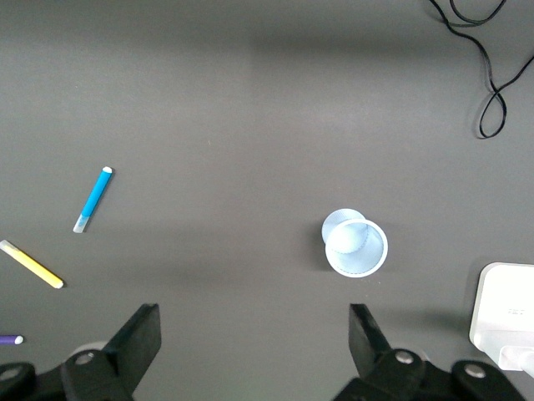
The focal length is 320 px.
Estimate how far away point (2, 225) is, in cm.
58.3
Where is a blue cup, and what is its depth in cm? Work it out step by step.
Pixel: (355, 241)
Endpoints: (326, 218), (377, 269)
Apparent size = sqrt((377 - 326)^2 + (269 - 218)^2) = 72 px
Physical size: about 11.9 cm
Depth = focal length * physical size / apparent size = 320 * 11.9 / 72 = 52.9 cm
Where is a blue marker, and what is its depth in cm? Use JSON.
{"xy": [106, 173], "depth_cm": 55.1}
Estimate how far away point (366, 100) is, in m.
0.527
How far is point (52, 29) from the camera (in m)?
0.521
